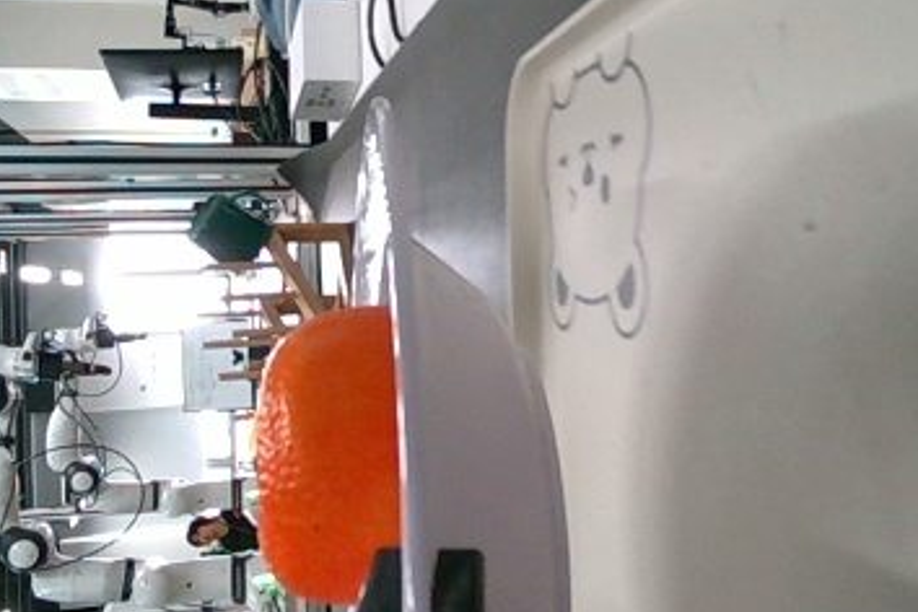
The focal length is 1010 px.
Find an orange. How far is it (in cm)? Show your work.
Pixel: (325, 421)
Edge pixels: (326, 312), (326, 600)
Span in the image = 600 − 312 = 288 px
Actual span ≈ 6.1 cm
Depth = focal length × actual span ÷ span in the image = 1010 × 6.1 ÷ 288 = 21.4 cm
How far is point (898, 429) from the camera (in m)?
0.201
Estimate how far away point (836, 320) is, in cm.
22.1
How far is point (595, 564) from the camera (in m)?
0.366
